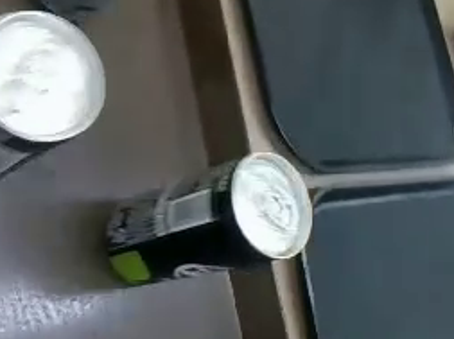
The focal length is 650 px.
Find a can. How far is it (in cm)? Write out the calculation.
Pixel: (239, 216)
Edge pixels: (196, 179), (219, 269)
Size in the image = √((219 − 196)² + (269 − 179)²) = 93 px
Real size ≈ 4.5 cm
Depth = focal length × real size ÷ size in the image = 650 × 4.5 ÷ 93 = 31.5 cm
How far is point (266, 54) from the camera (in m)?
0.516
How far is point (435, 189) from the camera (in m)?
0.674
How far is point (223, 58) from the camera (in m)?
0.446
